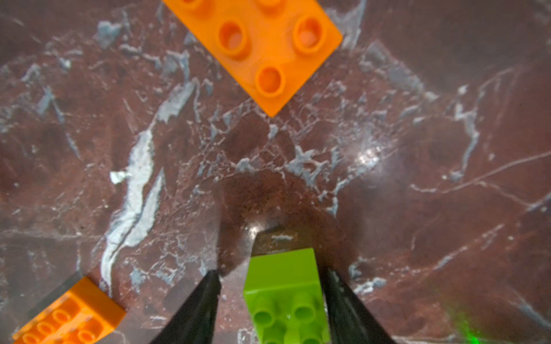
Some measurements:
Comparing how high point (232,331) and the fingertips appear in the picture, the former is lower.
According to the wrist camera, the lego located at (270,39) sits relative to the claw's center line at 3.7 inches up.
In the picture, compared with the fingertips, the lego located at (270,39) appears higher.
